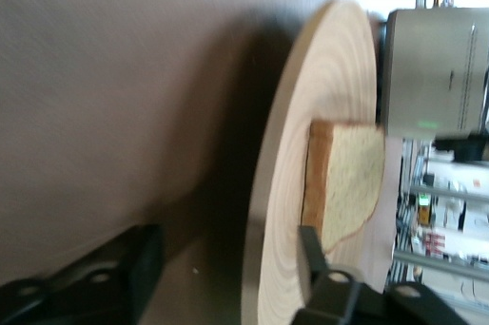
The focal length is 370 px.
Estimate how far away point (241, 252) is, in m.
0.239
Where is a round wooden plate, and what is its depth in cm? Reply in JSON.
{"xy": [328, 80], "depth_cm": 30.1}
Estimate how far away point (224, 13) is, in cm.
19.5
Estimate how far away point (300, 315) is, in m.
0.090
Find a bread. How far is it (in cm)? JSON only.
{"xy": [345, 159], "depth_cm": 32.2}
